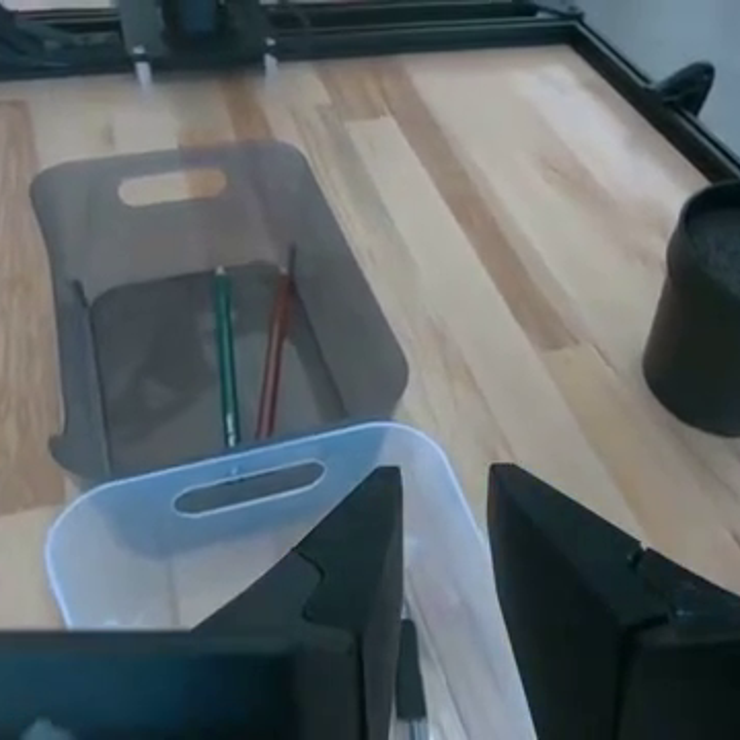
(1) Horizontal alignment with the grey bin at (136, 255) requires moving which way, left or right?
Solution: left
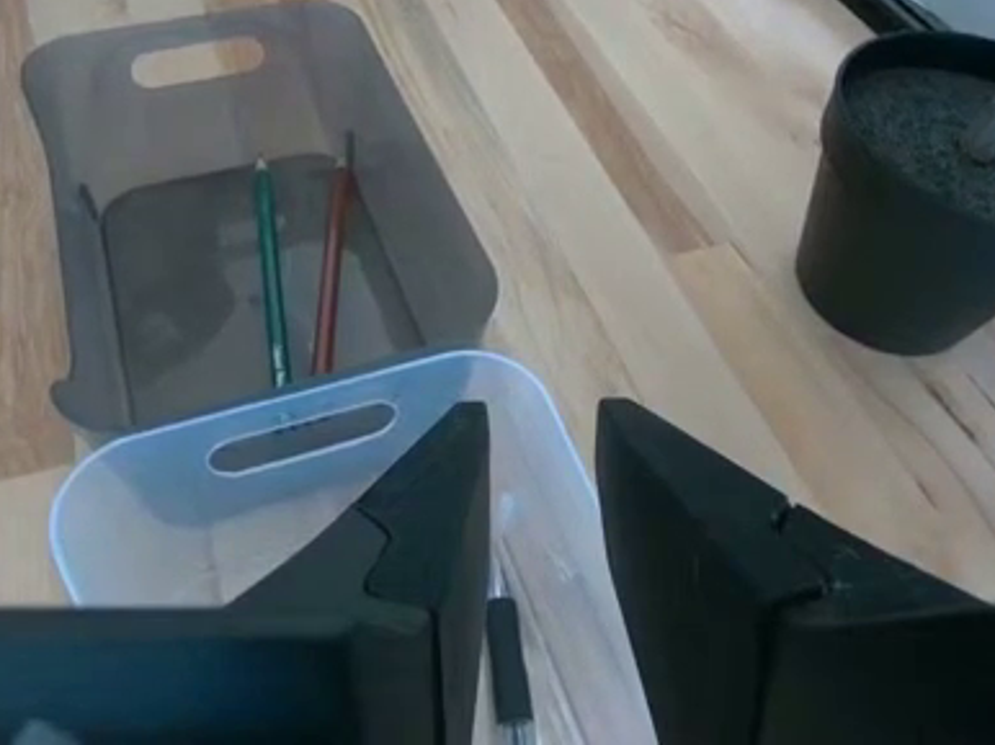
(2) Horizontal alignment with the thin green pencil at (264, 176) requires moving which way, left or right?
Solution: left
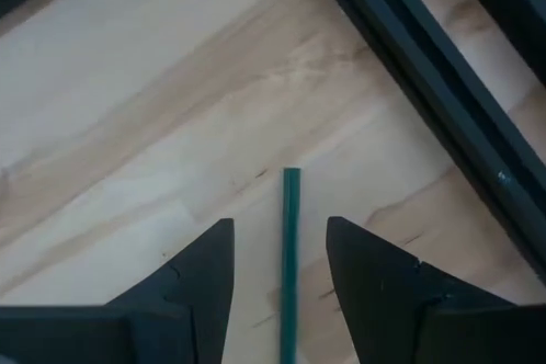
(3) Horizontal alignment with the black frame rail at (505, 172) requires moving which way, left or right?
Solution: right
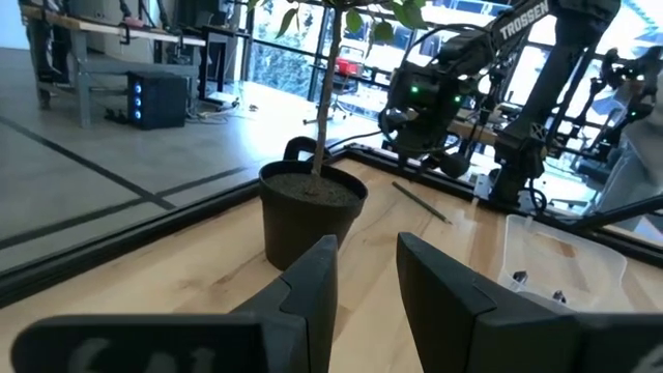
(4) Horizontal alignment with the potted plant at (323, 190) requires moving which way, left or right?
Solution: left
